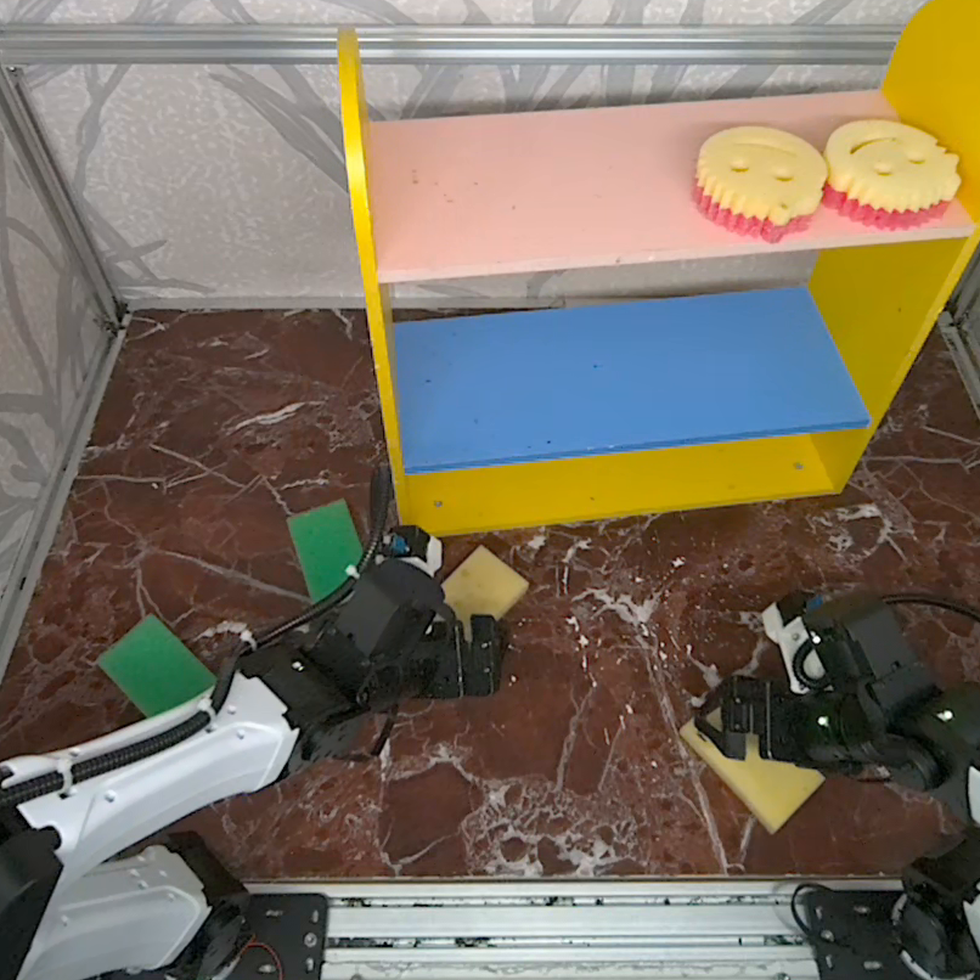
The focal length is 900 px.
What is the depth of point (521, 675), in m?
0.906
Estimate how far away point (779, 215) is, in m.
0.698
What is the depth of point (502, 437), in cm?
92.1
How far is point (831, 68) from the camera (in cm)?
101.8
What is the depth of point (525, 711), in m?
0.882
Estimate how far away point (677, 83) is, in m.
1.032
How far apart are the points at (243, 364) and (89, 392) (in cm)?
21.8
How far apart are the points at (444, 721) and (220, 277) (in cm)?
69.0
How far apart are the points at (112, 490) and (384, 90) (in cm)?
56.4
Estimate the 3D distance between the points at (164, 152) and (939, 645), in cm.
103.7
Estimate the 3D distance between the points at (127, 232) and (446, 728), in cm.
75.7
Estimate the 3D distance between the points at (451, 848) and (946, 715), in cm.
44.0
